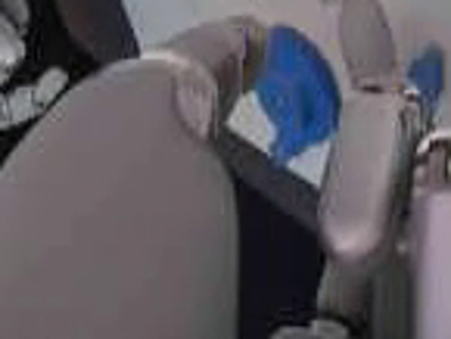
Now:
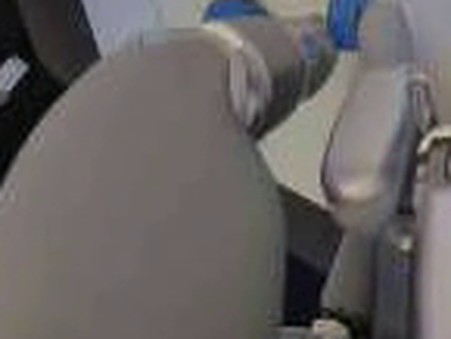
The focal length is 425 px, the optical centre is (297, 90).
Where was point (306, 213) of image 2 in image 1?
hidden
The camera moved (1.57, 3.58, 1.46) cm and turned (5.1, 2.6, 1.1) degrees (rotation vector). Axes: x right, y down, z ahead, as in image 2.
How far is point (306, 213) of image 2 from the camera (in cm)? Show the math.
In image 1: hidden, so can't triangulate
Estimated depth ~ 28.9 cm
